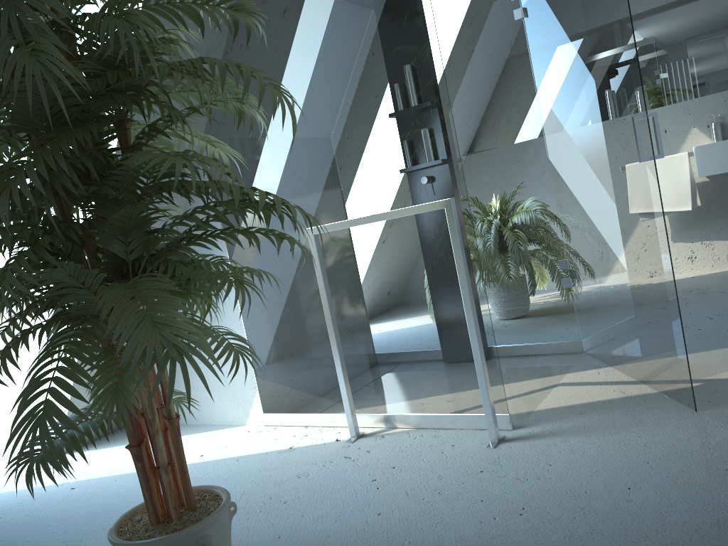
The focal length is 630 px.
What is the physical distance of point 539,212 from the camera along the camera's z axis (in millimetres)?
3099

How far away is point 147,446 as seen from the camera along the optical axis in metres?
1.50

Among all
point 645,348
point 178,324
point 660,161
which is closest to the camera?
point 178,324

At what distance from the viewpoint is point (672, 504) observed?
157 centimetres

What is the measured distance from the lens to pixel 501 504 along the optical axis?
1.75 m

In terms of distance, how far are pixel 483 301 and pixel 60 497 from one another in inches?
73.4

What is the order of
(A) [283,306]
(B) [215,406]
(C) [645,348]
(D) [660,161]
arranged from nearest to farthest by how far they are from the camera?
(C) [645,348] < (A) [283,306] < (B) [215,406] < (D) [660,161]

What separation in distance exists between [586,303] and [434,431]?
1019 millimetres

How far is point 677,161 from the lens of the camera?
172 inches

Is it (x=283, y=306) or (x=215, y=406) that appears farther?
(x=215, y=406)

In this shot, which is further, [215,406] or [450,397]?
[215,406]

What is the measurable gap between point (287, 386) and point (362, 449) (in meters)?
0.59

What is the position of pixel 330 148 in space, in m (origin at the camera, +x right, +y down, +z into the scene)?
(-0.13, -0.49, 2.49)

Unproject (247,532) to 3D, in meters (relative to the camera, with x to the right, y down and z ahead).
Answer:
(-0.35, 0.78, 1.89)

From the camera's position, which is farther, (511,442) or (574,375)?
(574,375)

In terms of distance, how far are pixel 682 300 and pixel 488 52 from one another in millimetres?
1934

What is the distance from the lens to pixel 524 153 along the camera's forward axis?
3.09m

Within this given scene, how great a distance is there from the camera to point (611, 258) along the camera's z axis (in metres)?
2.54

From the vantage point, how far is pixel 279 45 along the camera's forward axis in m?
2.54

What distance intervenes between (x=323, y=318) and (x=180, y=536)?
53.9 inches

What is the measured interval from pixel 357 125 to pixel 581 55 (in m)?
0.90

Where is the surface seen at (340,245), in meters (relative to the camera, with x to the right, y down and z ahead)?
(-0.09, -0.11, 2.54)

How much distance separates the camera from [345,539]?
68.0 inches
